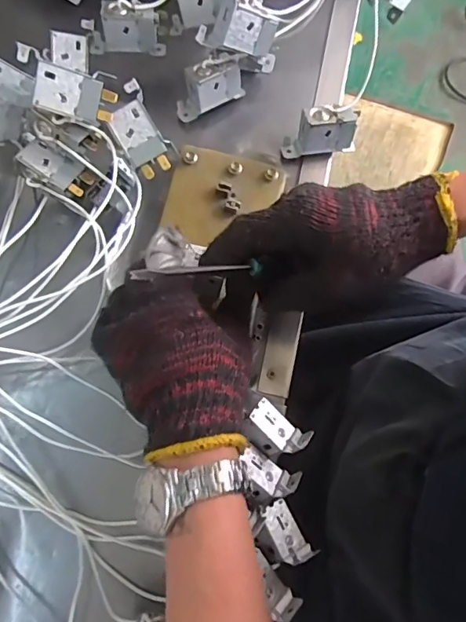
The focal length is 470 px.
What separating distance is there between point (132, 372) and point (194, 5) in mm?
318

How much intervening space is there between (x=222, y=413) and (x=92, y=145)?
23.2 centimetres

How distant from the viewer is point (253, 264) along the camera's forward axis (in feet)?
1.028

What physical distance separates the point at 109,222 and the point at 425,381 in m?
0.297

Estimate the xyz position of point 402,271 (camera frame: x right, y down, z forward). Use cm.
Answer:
(10.7, -2.5, 29.9)

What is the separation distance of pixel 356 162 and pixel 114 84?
937 mm

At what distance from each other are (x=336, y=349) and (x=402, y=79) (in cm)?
112.0

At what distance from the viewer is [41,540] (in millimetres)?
348

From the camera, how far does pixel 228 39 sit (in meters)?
0.379

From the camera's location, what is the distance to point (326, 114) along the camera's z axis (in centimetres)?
40.2

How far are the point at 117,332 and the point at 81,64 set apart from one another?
271 millimetres

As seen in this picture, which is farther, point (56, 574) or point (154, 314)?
point (56, 574)

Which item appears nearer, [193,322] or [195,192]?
[193,322]

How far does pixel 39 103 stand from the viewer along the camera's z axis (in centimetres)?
32.8

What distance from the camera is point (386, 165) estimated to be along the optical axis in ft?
4.169

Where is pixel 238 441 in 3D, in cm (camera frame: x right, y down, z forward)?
(0.3, 7.6, 27.4)

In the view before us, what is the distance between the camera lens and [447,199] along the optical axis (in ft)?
0.951

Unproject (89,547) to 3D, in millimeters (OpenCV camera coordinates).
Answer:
(-104, 172, 344)

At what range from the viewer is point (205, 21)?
1.359ft

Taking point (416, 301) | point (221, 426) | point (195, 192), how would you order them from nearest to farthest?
point (221, 426), point (195, 192), point (416, 301)

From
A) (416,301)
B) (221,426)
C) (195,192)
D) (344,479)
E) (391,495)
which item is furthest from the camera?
(416,301)

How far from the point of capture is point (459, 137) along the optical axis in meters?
1.285
